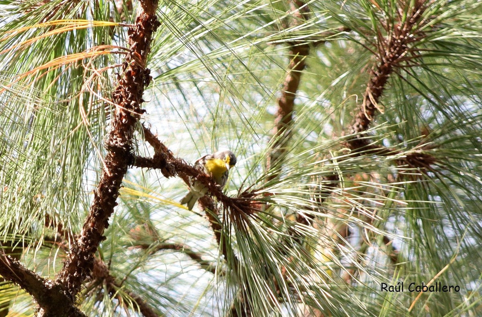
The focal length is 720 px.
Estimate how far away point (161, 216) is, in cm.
117.9
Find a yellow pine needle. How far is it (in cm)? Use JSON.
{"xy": [148, 195], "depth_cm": 99.6}
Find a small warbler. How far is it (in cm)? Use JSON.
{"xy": [212, 169], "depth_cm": 112.3}
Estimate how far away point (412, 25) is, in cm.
86.3
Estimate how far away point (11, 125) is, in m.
0.785
